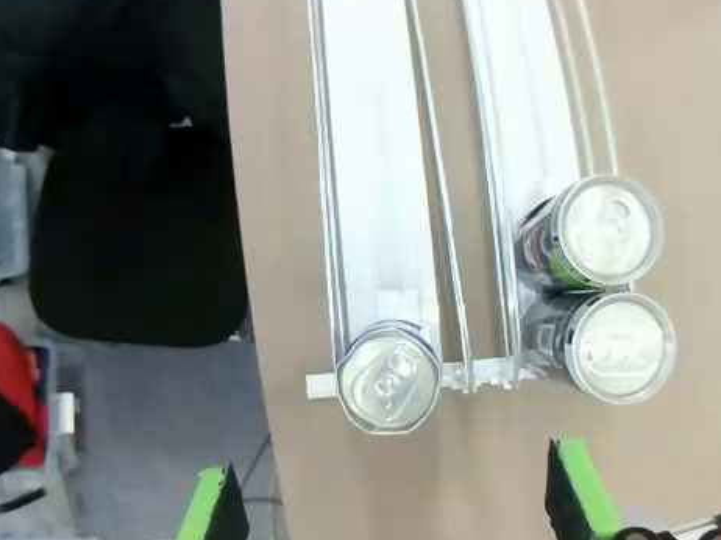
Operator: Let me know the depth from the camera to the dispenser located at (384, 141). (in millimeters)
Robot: Roughly 415 millimeters.
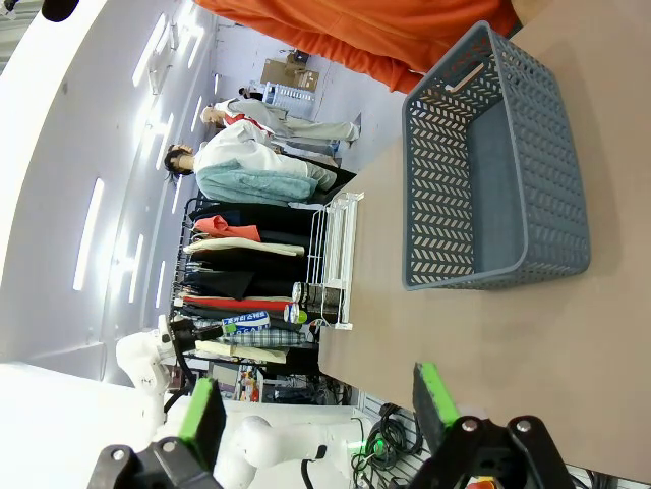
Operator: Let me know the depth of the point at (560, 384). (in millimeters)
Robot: Roughly 358 millimeters.
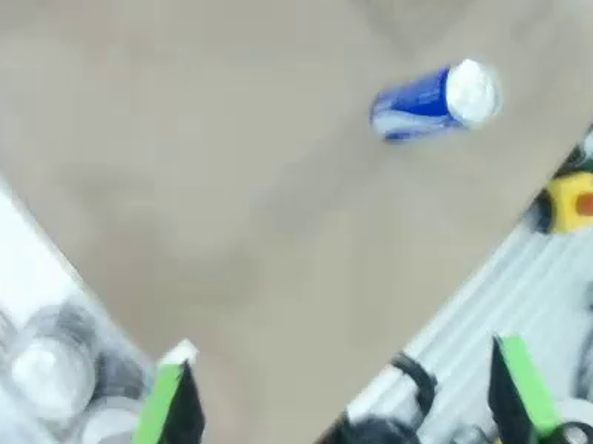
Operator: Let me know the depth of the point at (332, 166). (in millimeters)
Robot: Roughly 484 millimeters.
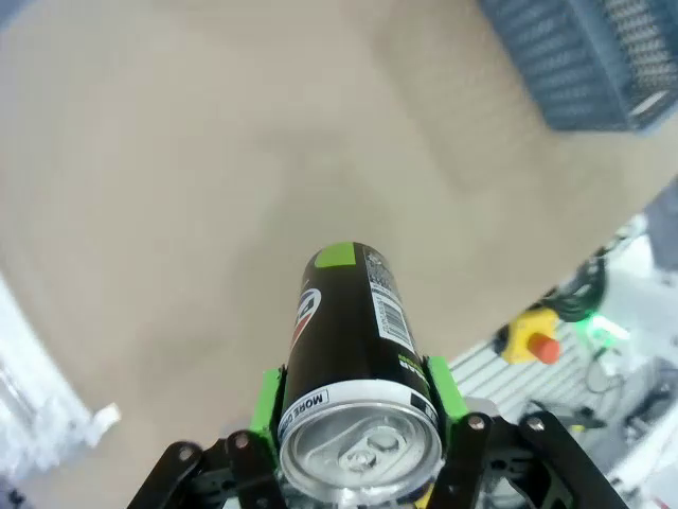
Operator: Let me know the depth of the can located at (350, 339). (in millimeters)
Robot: Roughly 128 millimeters.
